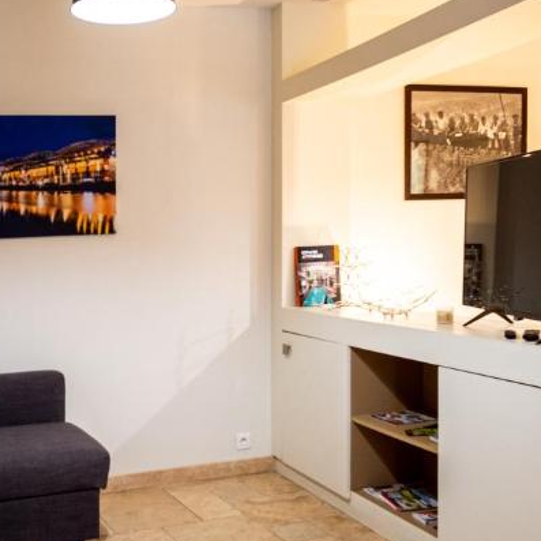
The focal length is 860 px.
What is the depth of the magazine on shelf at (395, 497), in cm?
384.9
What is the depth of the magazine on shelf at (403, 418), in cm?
395.9
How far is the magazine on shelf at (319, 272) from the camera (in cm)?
467.6
